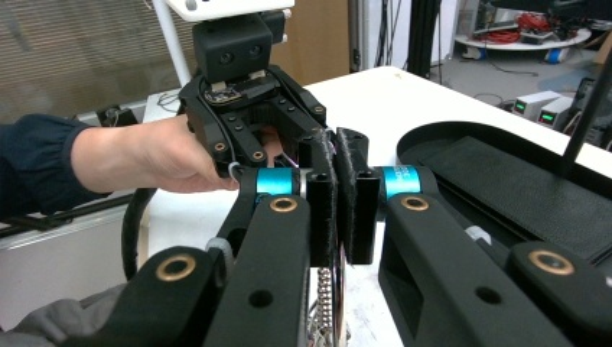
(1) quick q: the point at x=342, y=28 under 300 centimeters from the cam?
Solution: yes
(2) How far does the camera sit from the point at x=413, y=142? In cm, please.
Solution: 42.4 centimeters
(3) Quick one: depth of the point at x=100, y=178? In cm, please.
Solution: 28.3 centimeters
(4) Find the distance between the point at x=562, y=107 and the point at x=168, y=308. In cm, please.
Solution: 191.3 centimeters
